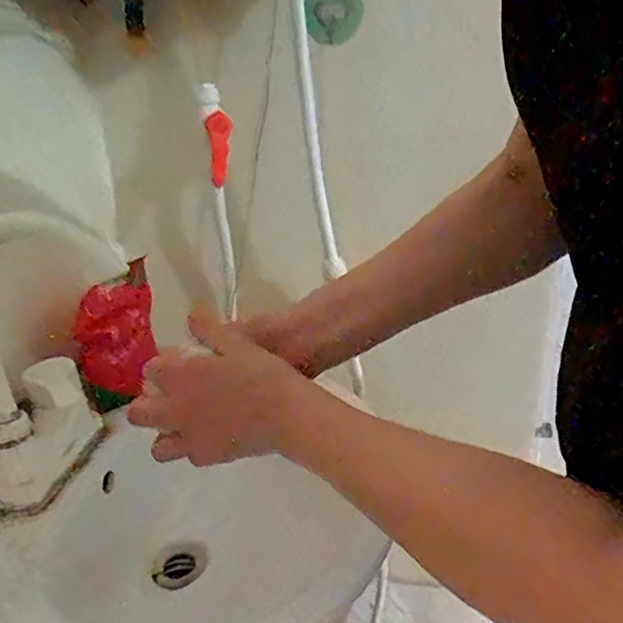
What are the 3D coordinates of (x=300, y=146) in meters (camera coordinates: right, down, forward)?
(-0.014, -0.216, 0.773)

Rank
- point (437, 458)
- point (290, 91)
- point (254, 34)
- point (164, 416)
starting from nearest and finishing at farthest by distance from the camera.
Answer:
point (437, 458) → point (164, 416) → point (254, 34) → point (290, 91)

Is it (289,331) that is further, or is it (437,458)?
(289,331)

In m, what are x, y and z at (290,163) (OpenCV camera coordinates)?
(-0.027, -0.195, 0.777)

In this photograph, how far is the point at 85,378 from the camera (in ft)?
2.18

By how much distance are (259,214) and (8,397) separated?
366 mm

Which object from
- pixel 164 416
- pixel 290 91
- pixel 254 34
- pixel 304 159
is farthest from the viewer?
pixel 304 159

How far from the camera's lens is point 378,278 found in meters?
0.46

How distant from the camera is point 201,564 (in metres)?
0.67

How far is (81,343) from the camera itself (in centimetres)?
64.3

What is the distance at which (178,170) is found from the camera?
70.8 cm

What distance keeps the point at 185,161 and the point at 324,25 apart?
8.88 inches

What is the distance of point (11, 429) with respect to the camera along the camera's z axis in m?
0.53

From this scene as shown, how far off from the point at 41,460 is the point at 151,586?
18.8 cm

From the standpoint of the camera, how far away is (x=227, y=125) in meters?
0.68

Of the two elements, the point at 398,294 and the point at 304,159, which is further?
the point at 304,159

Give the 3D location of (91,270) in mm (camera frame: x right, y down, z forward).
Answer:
(-220, -41, 592)

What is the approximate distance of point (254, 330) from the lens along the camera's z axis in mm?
459

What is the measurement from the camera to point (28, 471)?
21.40 inches

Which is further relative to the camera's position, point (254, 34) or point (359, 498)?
point (254, 34)

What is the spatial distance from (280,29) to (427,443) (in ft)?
1.71

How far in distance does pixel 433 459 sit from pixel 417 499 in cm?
2.4

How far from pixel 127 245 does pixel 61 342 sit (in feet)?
0.42
